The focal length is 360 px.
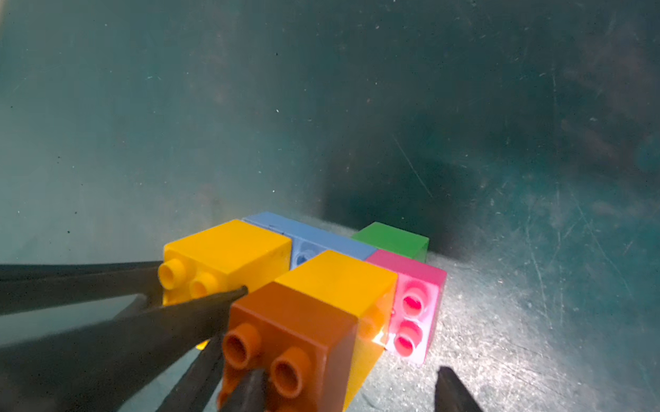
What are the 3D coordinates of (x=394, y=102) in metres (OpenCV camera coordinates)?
(0.033, -0.050, 0.179)

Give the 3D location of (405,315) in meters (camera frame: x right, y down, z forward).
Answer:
(0.025, 0.034, 0.119)

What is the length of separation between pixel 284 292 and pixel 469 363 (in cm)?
12.7

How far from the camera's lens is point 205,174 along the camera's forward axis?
0.24m

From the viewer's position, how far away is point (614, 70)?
0.461 feet

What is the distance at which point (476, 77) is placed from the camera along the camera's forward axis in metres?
0.16

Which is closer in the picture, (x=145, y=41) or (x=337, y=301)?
(x=337, y=301)

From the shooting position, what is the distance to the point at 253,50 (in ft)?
0.69

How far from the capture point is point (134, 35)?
0.25 m

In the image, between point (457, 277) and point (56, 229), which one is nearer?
point (457, 277)

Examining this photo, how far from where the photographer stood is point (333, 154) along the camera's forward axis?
19.6 centimetres

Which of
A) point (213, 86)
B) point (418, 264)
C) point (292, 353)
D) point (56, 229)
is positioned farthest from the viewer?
point (56, 229)

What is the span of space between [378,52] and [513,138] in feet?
0.25

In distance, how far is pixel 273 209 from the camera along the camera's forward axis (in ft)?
0.71

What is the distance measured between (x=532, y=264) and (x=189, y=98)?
219 mm

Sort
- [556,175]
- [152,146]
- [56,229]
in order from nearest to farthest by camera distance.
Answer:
[556,175], [152,146], [56,229]

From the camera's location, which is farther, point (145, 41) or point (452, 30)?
point (145, 41)

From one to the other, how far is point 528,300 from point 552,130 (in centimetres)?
7.4

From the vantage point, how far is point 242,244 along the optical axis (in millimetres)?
133

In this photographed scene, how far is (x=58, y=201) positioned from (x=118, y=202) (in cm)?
7.6

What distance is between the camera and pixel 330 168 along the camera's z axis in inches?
7.80

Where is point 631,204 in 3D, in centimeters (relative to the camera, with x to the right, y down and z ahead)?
(12.5, -0.1, 14.5)

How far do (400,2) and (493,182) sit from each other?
0.09 metres
